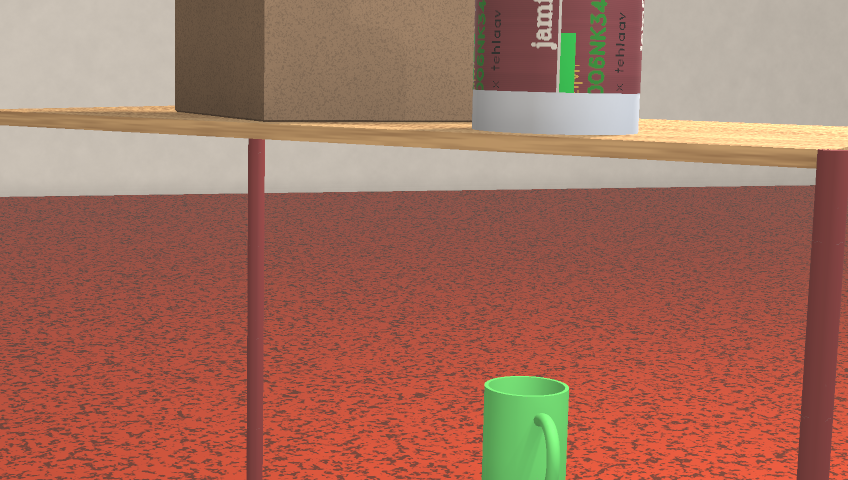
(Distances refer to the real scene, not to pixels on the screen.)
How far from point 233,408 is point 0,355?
0.362 metres

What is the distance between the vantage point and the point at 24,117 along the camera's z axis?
550mm

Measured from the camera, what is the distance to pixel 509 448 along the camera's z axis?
96.5 cm

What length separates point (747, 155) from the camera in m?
0.411

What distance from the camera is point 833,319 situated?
401 mm

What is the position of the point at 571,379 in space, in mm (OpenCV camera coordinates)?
(163, 154, 1408)

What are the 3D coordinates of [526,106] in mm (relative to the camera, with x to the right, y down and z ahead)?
(37, -48, 460)

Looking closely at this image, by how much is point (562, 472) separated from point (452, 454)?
0.162 meters

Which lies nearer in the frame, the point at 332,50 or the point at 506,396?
the point at 332,50

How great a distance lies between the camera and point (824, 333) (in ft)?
1.317

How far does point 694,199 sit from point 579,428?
241.7 cm

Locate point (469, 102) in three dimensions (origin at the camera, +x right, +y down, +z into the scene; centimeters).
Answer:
(2.0, -6.0, 55.3)

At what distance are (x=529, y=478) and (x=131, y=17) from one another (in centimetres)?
253.4

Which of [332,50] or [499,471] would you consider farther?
[499,471]

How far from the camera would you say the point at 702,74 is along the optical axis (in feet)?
12.813

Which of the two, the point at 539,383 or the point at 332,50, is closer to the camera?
the point at 332,50

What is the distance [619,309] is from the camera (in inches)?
72.39

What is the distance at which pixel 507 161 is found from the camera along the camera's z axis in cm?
369.4

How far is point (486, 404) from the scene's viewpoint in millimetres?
981

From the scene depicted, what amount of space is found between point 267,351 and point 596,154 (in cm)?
111.7

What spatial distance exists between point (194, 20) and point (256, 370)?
27.5cm
